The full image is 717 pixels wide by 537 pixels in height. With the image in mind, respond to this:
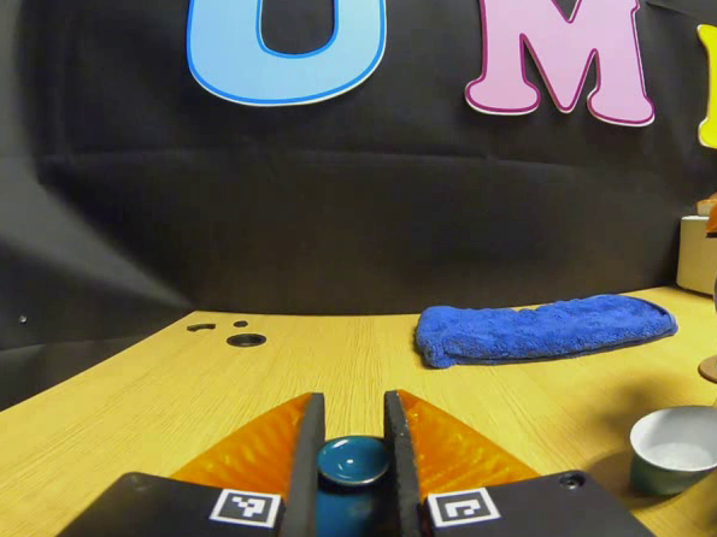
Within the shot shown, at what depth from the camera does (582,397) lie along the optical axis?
310 millimetres

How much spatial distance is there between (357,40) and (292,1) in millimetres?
121

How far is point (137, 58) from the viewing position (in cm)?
42.6

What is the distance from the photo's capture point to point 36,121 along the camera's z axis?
42.8 centimetres

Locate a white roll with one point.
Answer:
(698, 255)

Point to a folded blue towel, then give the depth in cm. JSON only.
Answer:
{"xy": [545, 330], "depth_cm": 45.5}

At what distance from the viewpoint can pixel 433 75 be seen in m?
0.481

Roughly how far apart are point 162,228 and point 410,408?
1.785ft

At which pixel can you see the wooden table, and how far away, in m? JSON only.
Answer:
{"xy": [163, 406], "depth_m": 0.307}

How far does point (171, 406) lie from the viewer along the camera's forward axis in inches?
12.17

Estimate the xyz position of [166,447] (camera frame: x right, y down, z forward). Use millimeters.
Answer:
(-144, 161, 242)

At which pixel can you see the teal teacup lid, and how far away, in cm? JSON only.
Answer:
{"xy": [356, 464], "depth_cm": 10.0}

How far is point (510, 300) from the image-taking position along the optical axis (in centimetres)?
62.8

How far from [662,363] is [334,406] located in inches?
14.58

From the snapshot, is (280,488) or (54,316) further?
(54,316)

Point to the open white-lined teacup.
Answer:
[688, 448]

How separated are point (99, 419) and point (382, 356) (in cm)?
33.3

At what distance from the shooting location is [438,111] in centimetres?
50.2

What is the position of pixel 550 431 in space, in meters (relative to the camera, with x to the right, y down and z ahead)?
(0.156, 0.158, 0.266)

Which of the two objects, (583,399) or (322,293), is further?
(322,293)

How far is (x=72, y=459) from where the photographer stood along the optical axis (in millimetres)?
191

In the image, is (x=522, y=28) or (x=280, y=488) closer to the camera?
(x=280, y=488)
